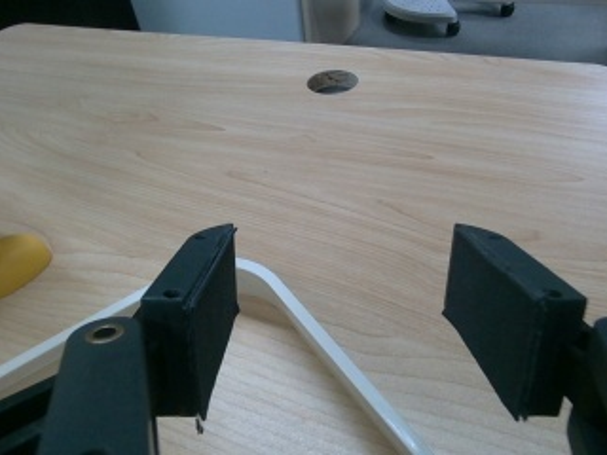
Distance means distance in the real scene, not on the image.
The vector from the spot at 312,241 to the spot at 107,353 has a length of 19.7cm.
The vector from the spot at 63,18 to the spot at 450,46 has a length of 149.1cm.
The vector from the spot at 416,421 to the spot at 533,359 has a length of 12.2cm.
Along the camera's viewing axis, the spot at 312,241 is 25.6cm out.
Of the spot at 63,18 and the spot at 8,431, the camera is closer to the spot at 8,431.
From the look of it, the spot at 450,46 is 171.0cm from the camera.
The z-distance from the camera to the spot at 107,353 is 6.1cm.
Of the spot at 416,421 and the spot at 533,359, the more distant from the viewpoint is the spot at 416,421.
